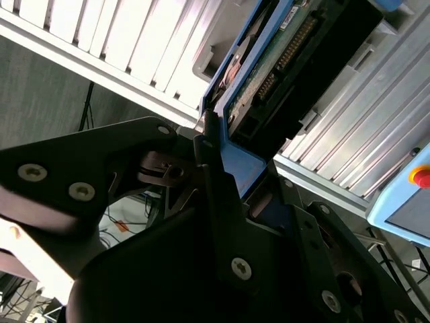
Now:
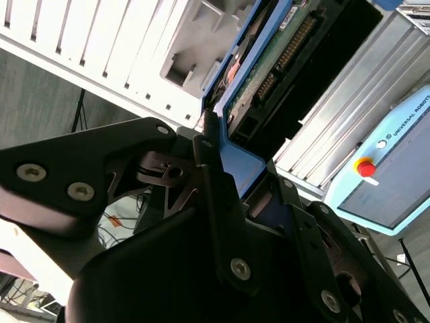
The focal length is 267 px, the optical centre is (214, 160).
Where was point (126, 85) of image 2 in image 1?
[152, 83]
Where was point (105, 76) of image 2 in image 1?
[128, 72]
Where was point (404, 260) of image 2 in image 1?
[419, 266]
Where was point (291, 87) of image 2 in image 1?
moved
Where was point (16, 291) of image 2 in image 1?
[19, 297]
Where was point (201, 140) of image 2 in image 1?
on the gripper
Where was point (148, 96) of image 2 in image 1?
[177, 95]
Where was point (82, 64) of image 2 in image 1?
[102, 58]
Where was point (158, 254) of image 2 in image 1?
on the gripper
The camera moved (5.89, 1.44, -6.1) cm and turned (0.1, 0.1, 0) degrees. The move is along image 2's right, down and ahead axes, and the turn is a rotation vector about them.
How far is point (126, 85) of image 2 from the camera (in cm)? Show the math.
Same point in image 1: (152, 83)
Lens distortion: small
Corrected for the turn = (152, 83) rotated by (-0.1, -0.1, 0) degrees = (152, 83)
Disparity in x = 152 - 126 = 26 px
Pixels from centre = 152 - 214 = -62 px
Depth = (focal length × move right - pixels from centre × move ahead) / disparity = (267 × 5.89 - (-62) × (-6.1)) / 26 = (1572.63 - 378.2) / 26 = 1194.43 / 26 = 45.9 cm
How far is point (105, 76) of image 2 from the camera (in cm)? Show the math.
Same point in image 1: (128, 72)
Lens distortion: small
Corrected for the turn = (128, 72) rotated by (-0.1, -0.1, 0) degrees = (128, 72)
Disparity in x = 128 - 105 = 23 px
Pixels from centre = 128 - 214 = -86 px
Depth = (focal length × move right - pixels from centre × move ahead) / disparity = (267 × 5.89 - (-86) × (-6.1)) / 23 = (1572.63 - 524.6) / 23 = 1048.03 / 23 = 45.6 cm
